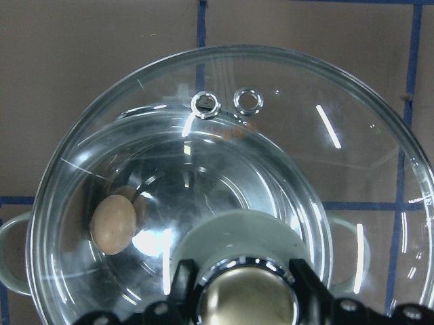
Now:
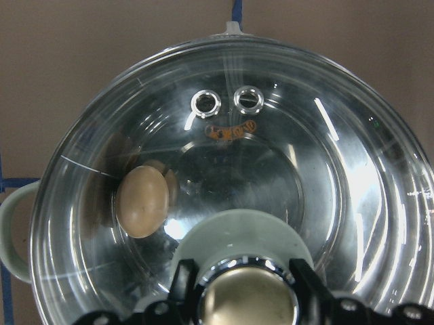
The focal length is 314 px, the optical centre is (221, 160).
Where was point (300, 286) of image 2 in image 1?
on the gripper
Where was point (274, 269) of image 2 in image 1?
moved
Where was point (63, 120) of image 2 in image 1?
[51, 148]
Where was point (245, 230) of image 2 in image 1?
moved
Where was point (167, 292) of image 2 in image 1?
[132, 298]
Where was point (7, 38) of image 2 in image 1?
[3, 77]
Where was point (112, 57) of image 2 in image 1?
[93, 95]
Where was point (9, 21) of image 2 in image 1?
[5, 62]
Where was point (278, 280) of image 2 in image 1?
moved
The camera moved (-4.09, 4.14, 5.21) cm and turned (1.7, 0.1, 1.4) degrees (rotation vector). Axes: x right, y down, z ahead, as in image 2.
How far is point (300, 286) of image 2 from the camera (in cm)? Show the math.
Same point in image 1: it moves with the camera, so can't triangulate
Estimated depth ≈ 13.1 cm
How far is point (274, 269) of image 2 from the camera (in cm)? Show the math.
Same point in image 1: it moved, so can't triangulate
Estimated depth ≈ 13.3 cm
